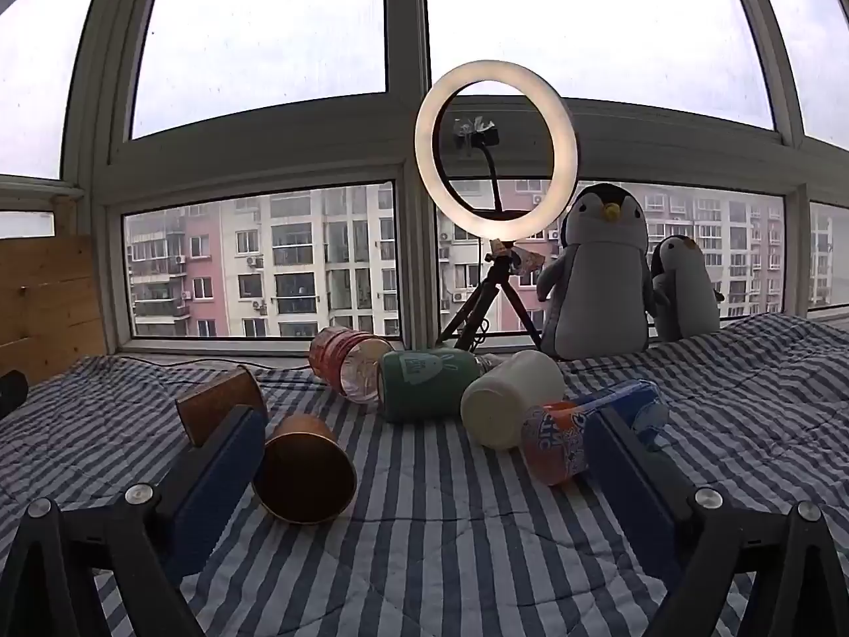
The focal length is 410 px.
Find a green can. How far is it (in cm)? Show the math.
Location: (421, 386)
Endpoints: (436, 348), (441, 418)
Apparent span = √((441 − 436)² + (418 − 348)²) = 70 px
True span ≈ 7.6 cm
Depth = focal length × true span ÷ apparent span = 410 × 7.6 ÷ 70 = 44.5 cm
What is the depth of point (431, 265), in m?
0.701
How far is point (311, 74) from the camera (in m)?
0.664
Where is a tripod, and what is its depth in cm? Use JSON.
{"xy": [470, 332], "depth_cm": 59.7}
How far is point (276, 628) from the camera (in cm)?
15.3
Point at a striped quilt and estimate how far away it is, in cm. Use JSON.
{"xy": [462, 574], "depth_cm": 20.3}
